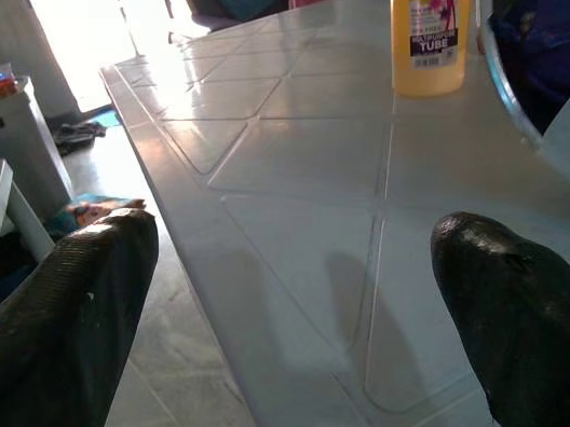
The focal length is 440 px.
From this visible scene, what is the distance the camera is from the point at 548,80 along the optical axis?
0.176m

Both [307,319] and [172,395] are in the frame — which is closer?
[307,319]

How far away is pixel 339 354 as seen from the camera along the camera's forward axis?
0.154 metres

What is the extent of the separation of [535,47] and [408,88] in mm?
163

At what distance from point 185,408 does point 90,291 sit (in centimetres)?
96.1

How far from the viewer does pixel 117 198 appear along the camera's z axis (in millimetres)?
1518

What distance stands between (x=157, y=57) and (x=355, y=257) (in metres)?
0.592

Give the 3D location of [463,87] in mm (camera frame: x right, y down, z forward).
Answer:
(137, -97, 339)

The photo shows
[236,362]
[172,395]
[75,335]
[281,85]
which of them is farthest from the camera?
[172,395]

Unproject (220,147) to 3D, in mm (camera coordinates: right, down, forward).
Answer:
(-49, -51, 330)

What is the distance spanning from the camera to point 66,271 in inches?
2.61

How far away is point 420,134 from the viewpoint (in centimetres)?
28.7

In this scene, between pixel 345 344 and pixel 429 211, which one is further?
pixel 429 211

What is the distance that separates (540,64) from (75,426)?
197 mm

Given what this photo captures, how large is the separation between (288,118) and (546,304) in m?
0.305

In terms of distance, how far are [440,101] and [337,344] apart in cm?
23.2

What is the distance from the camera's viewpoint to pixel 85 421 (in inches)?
2.58

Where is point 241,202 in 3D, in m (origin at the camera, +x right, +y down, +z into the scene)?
(-0.025, -0.007, 0.253)

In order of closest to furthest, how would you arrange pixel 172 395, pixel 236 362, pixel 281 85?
pixel 236 362, pixel 281 85, pixel 172 395

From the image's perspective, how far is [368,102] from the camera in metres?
0.348

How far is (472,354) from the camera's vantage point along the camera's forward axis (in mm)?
86

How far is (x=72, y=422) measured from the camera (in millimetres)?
62

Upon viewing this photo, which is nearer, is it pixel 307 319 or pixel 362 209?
pixel 307 319
